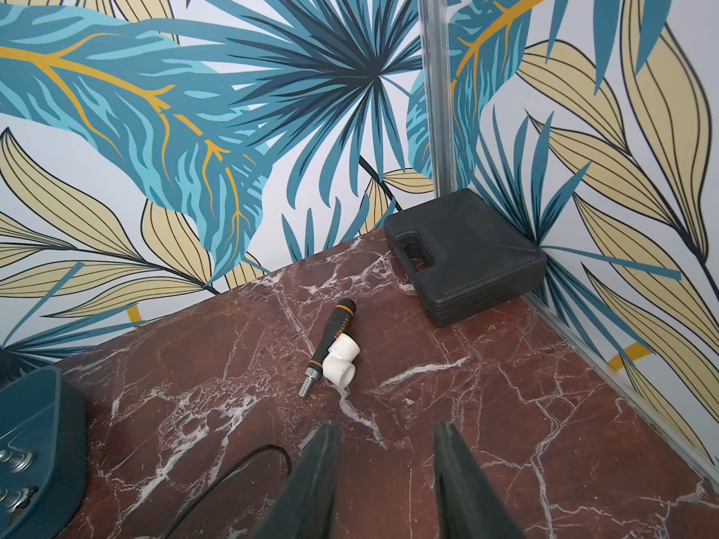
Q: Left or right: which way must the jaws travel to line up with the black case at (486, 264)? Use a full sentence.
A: For alignment with the black case at (486, 264), the direction of travel is right.
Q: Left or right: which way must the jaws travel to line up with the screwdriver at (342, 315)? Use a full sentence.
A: For alignment with the screwdriver at (342, 315), the direction of travel is left.
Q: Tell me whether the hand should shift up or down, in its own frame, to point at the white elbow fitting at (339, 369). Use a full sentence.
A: In gripper coordinates, pointing straight at the white elbow fitting at (339, 369) requires the gripper to move down.
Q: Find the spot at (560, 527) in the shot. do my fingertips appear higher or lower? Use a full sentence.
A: In the shot, the fingertips appear higher than the spot at (560, 527).
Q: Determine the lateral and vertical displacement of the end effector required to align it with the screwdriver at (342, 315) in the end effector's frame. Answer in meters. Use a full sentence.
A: Aligning the claw with the screwdriver at (342, 315) in gripper coordinates takes 0.067 meters left and 0.190 meters down.
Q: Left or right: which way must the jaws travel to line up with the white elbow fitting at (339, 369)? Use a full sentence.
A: For alignment with the white elbow fitting at (339, 369), the direction of travel is left.
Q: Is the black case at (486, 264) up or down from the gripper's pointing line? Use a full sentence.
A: In the end effector's frame, pointing straight at the black case at (486, 264) requires the gripper to move down.
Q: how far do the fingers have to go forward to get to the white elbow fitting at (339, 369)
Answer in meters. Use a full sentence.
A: Measured along the approach axis, the fingertips are short of the white elbow fitting at (339, 369) by 0.247 meters.
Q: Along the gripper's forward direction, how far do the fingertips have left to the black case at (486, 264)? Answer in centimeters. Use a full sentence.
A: Along where the gripper points, the separation between its tips and the black case at (486, 264) is 34.1 centimeters.
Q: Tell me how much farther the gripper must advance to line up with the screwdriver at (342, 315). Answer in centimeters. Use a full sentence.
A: The forward offset of the screwdriver at (342, 315) from the gripper's fingertips along the approach axis is 33.0 centimeters.
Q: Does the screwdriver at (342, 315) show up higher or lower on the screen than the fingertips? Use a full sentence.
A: The screwdriver at (342, 315) is higher in the 2D image.
